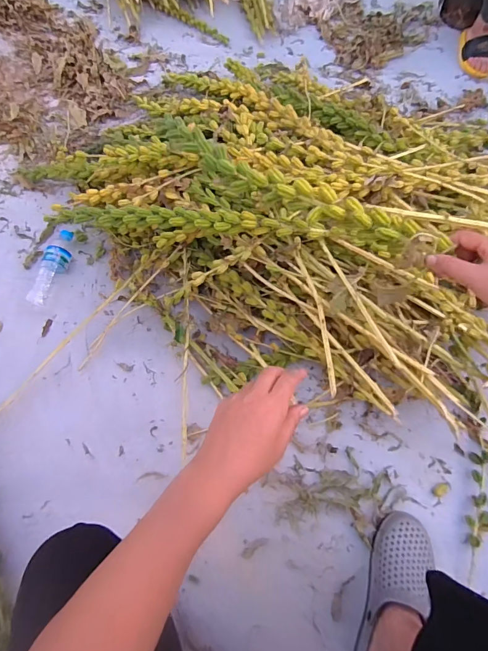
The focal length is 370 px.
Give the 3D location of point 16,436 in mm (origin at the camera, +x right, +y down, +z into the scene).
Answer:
(-476, 226, 739)

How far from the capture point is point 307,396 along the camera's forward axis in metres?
0.83

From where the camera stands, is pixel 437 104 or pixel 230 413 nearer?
pixel 230 413

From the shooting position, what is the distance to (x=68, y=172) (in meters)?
0.92

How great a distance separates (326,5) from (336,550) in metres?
1.74

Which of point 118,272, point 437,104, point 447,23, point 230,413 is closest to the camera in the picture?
point 230,413

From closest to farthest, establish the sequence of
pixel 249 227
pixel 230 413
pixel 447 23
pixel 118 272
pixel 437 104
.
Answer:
1. pixel 230 413
2. pixel 249 227
3. pixel 118 272
4. pixel 437 104
5. pixel 447 23

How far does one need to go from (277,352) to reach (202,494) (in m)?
0.51

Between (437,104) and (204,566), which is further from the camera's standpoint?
(437,104)

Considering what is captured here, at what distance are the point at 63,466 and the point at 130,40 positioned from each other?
55.74 inches

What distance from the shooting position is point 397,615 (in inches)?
24.84

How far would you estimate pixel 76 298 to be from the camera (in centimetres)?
86.9

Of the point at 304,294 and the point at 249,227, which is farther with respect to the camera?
the point at 304,294

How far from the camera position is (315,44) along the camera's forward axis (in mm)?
1282

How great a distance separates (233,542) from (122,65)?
1445 millimetres

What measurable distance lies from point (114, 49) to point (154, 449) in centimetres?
134.1

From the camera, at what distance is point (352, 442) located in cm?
79.2

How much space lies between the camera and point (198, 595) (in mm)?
678

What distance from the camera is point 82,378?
0.80m

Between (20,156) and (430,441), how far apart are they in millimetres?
1280

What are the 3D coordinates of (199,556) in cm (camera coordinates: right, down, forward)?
(-8.7, 41.6, 70.4)

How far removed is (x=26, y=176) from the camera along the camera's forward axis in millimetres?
975

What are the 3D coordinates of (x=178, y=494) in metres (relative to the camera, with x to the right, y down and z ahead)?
(-0.060, 0.148, 0.336)
